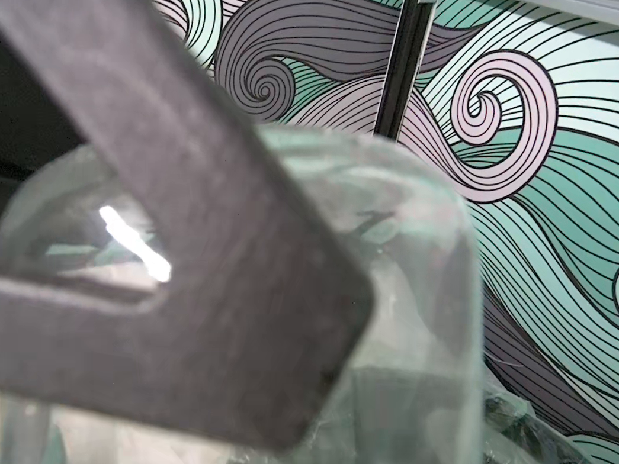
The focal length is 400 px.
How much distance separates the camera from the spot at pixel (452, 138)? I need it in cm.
62.8 centimeters

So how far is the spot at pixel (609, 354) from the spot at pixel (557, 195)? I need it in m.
0.166 meters

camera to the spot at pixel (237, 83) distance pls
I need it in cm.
59.4 centimeters

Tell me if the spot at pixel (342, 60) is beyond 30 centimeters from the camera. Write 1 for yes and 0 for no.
1

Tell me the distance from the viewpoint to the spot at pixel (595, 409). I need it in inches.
19.0 inches

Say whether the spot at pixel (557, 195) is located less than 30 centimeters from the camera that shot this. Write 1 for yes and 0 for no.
0

